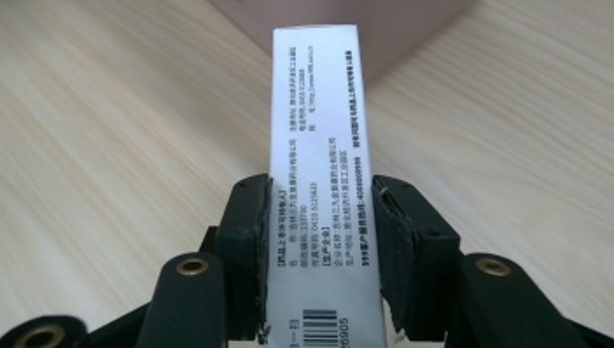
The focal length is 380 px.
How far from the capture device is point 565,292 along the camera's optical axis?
0.598 ft

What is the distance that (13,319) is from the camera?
0.570ft

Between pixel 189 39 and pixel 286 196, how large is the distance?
0.194 meters

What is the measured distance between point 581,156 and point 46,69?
1.069ft

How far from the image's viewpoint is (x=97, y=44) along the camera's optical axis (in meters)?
0.248

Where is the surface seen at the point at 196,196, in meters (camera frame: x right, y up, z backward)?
(-0.059, -0.012, -0.202)

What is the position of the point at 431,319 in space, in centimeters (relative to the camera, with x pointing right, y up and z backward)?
(2.5, -2.9, -7.8)

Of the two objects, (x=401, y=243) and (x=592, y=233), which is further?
(x=592, y=233)

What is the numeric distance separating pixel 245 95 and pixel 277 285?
16.4 centimetres

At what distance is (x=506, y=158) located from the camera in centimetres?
21.3

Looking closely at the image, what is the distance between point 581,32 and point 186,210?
0.882 ft

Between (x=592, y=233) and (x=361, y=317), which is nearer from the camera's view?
(x=361, y=317)

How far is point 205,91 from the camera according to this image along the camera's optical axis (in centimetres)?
23.2

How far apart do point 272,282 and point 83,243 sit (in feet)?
0.490

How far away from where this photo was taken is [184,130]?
220 millimetres

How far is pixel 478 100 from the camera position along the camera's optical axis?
229 millimetres

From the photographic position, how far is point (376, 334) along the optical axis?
82 mm

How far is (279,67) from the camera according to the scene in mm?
130

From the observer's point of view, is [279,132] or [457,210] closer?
[279,132]

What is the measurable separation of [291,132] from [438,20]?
0.164m

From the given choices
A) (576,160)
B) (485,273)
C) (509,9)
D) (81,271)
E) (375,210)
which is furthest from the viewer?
(509,9)

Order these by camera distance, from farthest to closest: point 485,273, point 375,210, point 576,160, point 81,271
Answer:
1. point 576,160
2. point 81,271
3. point 375,210
4. point 485,273

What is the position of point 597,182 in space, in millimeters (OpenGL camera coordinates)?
(153, -5, -207)
